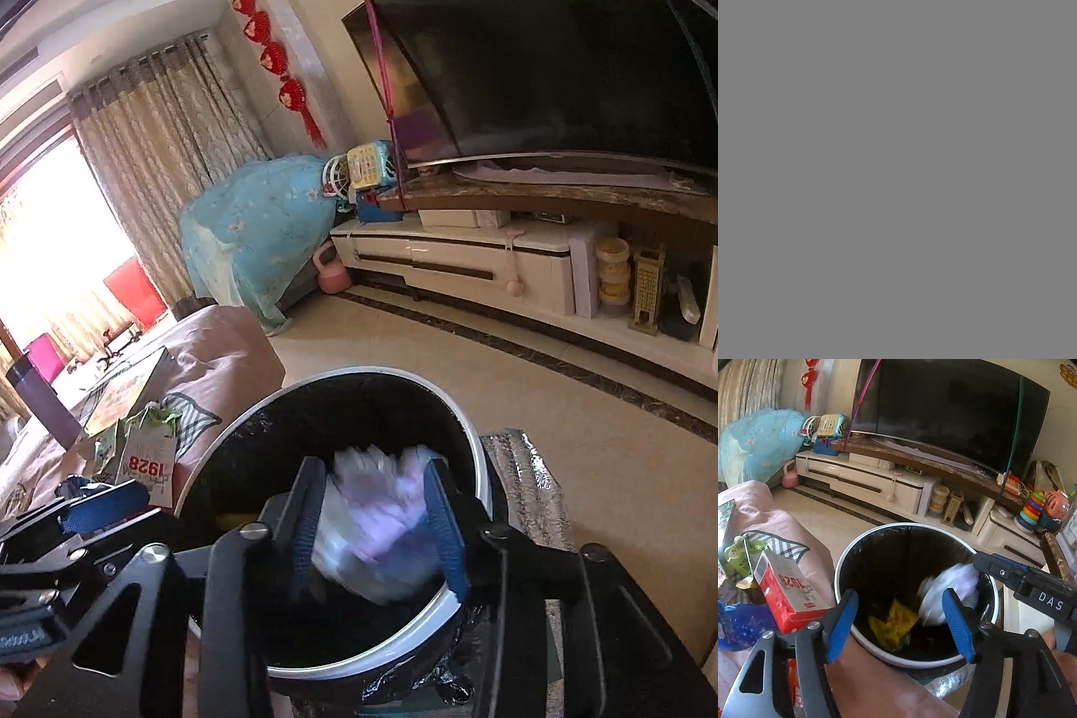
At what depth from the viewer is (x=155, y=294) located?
104.95 inches

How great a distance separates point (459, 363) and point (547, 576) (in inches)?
34.43

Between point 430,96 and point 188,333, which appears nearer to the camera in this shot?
point 188,333

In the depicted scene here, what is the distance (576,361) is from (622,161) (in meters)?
0.509

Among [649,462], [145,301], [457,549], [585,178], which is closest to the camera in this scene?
[457,549]

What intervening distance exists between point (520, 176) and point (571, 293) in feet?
1.050

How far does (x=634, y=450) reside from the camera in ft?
1.653

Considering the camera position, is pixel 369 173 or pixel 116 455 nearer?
pixel 116 455

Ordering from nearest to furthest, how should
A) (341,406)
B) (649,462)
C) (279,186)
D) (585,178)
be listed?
(341,406) → (649,462) → (585,178) → (279,186)

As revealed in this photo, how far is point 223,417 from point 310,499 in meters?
0.227

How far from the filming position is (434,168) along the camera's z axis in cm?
103.7

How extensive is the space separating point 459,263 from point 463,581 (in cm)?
97.5

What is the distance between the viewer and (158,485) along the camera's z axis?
7.97 inches

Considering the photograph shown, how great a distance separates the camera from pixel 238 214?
4.840 feet

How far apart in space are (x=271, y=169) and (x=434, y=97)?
928 mm

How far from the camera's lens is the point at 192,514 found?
7.47 inches

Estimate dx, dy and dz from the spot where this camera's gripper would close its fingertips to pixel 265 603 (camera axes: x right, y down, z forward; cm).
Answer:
(-2.6, 1.1, -6.6)

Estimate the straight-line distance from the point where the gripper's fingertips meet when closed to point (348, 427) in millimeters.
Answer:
119

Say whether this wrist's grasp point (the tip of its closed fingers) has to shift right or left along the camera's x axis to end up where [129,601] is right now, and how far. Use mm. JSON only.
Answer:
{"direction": "left", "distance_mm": 59}

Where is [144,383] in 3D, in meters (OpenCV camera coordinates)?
(-0.288, 0.028, 0.392)

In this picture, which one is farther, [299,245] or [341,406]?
[299,245]

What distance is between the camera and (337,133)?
1.328 meters

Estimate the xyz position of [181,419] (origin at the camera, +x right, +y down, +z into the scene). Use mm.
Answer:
(-182, 59, 311)

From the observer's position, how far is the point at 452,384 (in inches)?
33.96

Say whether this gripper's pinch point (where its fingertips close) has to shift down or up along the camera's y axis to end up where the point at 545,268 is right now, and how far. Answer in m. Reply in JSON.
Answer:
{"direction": "up", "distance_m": 0.265}

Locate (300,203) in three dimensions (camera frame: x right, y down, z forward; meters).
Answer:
(-0.265, -0.708, 1.414)

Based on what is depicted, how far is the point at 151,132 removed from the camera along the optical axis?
1.427 meters
